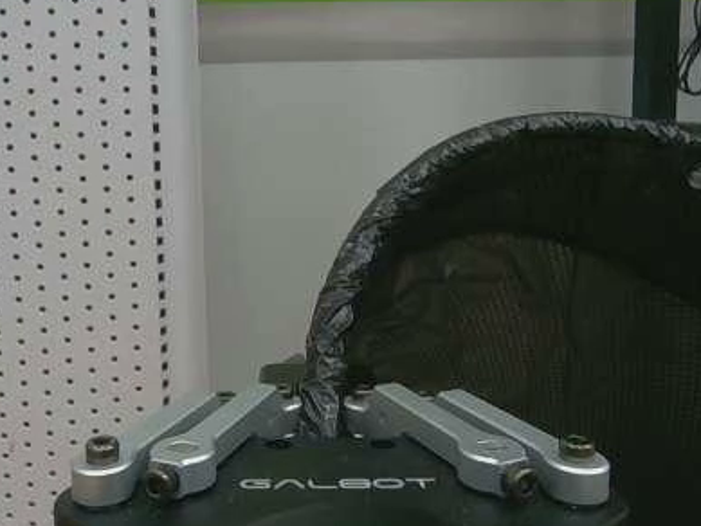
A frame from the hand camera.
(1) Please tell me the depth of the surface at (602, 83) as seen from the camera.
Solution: 110.2 centimetres
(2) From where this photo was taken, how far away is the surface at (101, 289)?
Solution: 51.1 centimetres
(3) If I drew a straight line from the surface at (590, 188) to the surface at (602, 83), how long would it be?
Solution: 92.1 centimetres
